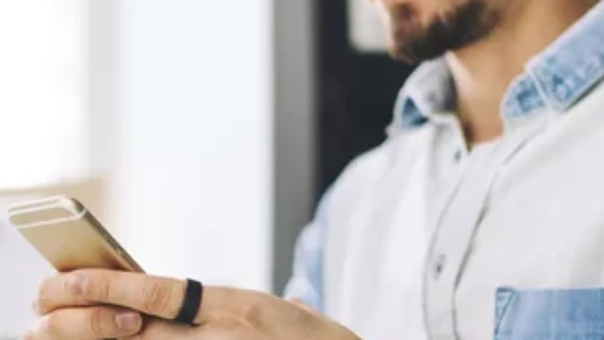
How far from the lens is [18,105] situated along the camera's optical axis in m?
1.46

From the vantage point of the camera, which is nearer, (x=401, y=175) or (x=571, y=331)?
(x=571, y=331)

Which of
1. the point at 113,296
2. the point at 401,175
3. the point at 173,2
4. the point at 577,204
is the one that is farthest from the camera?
the point at 173,2

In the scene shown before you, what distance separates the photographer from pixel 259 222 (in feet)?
3.75

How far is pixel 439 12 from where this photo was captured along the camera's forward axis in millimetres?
860

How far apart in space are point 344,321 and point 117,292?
0.32 metres

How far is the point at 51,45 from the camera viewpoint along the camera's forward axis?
1.49m

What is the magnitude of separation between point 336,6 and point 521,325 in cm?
37

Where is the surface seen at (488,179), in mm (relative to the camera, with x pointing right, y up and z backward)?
(133, -7, -874)

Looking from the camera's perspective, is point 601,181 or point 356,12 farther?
point 356,12

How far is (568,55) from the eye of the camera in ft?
2.83

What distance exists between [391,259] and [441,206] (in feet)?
0.22

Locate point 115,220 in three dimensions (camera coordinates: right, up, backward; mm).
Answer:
(-207, -56, -1353)

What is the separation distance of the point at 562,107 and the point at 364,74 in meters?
0.24

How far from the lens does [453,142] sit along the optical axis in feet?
3.10

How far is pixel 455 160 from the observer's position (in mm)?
936

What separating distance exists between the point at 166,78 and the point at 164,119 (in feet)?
0.18

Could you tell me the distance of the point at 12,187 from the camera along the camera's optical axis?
137 centimetres

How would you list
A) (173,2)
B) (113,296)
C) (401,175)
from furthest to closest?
(173,2) > (401,175) > (113,296)

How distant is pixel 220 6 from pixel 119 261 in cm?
58

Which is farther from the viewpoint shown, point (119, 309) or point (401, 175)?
point (401, 175)

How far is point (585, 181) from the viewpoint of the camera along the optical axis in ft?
2.69

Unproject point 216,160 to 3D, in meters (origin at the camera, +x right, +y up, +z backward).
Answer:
(-0.09, 0.01, -1.23)
